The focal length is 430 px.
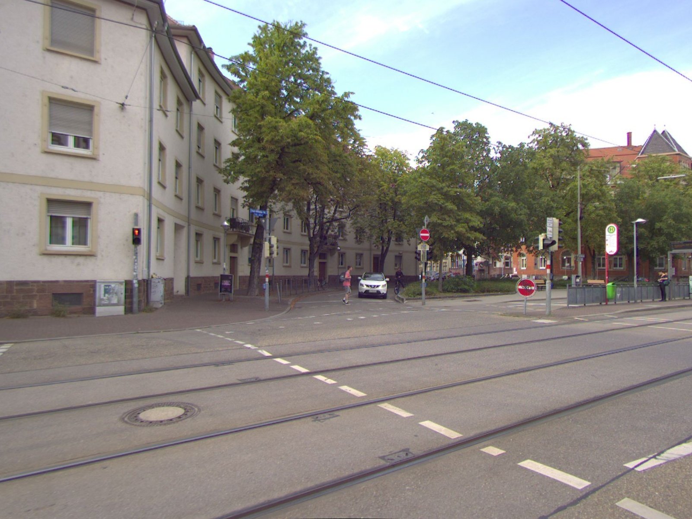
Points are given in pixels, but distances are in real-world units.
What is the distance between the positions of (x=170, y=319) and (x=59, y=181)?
209 inches

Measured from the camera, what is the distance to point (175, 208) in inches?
823

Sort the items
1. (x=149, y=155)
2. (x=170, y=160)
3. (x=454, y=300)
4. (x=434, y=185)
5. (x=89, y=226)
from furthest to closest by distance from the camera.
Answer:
1. (x=434, y=185)
2. (x=454, y=300)
3. (x=170, y=160)
4. (x=149, y=155)
5. (x=89, y=226)

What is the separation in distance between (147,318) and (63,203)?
4.41 m

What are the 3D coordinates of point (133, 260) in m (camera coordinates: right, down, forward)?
(-7.11, 0.02, 14.29)

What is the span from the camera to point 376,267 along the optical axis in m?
52.6

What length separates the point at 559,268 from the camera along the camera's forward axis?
5969 cm

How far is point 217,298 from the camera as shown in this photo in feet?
67.1

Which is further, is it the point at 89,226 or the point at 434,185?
the point at 434,185

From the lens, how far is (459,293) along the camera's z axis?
26.3 m

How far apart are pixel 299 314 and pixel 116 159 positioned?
26.3 feet

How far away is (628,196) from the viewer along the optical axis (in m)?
45.5

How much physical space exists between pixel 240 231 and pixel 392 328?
69.0ft

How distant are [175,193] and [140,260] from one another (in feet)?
21.8

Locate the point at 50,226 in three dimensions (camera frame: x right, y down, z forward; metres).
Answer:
(-9.33, -1.00, 13.52)

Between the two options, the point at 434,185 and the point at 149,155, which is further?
the point at 434,185

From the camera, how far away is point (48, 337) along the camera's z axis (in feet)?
34.3

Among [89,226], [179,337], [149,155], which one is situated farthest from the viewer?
[149,155]

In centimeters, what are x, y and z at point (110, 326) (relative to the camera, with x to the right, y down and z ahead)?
(-655, 180, 1184)

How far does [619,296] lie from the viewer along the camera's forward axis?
68.7 ft

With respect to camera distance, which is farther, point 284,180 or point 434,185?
point 434,185

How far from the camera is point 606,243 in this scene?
64.9 ft

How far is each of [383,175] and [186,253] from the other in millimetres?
25596
